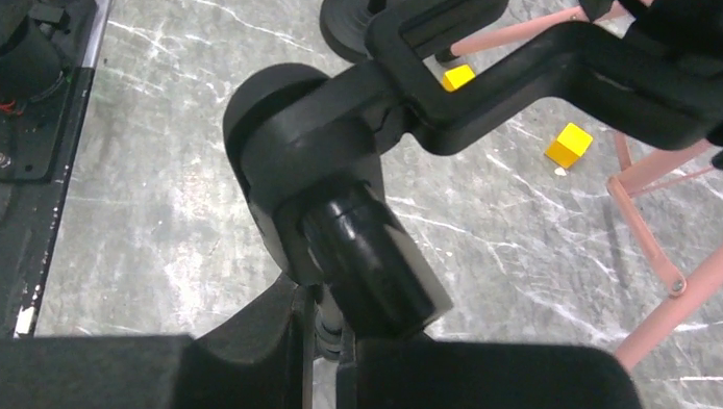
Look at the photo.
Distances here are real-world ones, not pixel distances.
The vector from pixel 435,163 to pixel 73,44 has a length of 14 in.
Measured from the camera, pixel 73,44 is 16 in away.
The estimated depth of pixel 655,371 from the camera is 14 in.
The distance of pixel 655,371 from pixel 687,362 is about 1 in.
The camera sees pixel 435,163 at a depth of 16 in.
